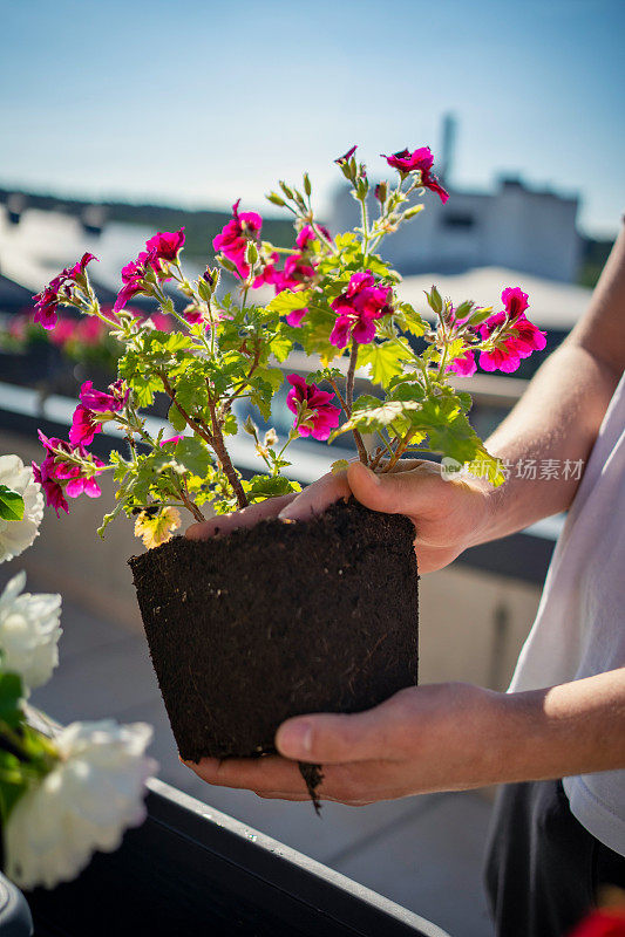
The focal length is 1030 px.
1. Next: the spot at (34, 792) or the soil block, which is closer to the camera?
spot at (34, 792)
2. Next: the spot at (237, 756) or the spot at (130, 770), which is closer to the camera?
spot at (130, 770)
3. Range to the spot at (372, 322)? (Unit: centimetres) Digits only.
55.1
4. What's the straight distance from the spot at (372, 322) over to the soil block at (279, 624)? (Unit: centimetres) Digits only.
16.8
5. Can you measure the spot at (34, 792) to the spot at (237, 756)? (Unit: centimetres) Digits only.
18.7
